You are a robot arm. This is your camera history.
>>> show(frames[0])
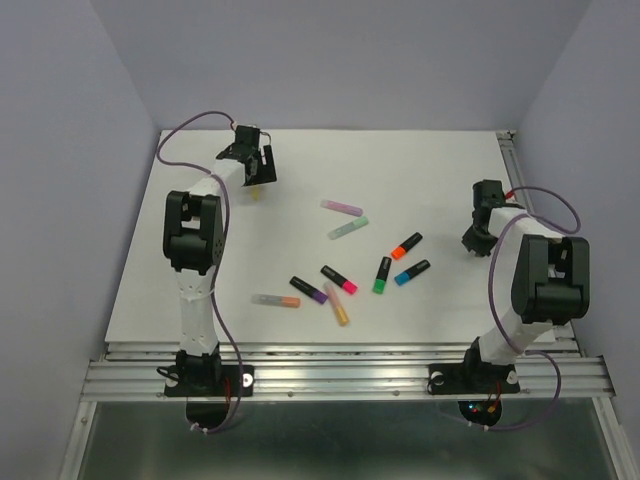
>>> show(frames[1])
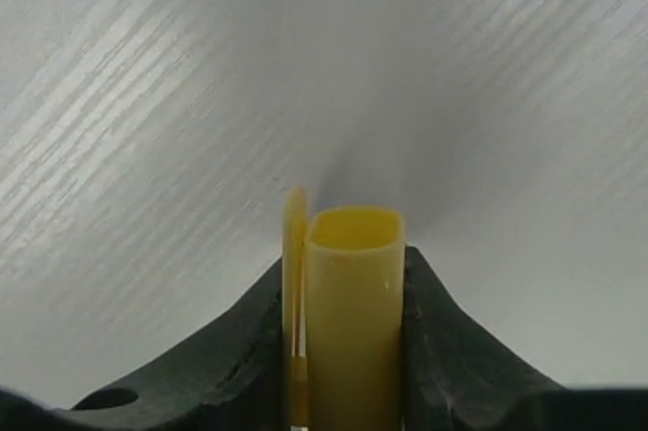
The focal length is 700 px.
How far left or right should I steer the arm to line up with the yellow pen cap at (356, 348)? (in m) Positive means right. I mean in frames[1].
0.002
